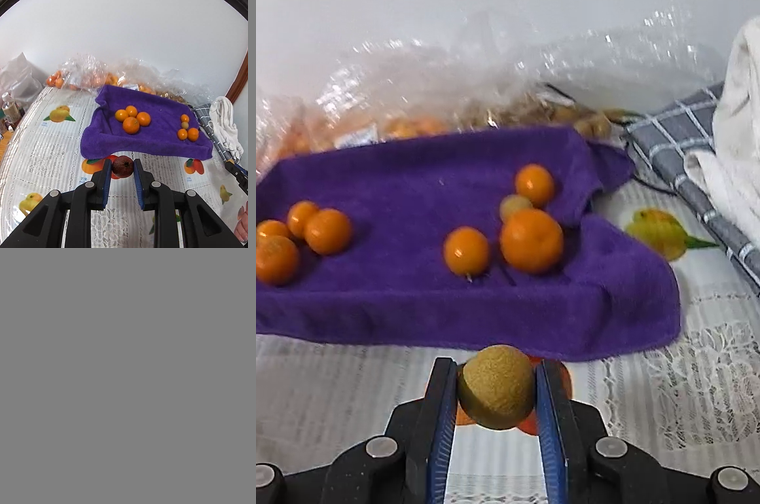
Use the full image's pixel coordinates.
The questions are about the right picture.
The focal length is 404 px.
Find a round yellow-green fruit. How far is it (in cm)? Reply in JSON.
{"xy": [496, 393], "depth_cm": 10.7}
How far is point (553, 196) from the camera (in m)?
0.320
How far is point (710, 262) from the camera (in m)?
0.266
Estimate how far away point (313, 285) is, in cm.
29.5
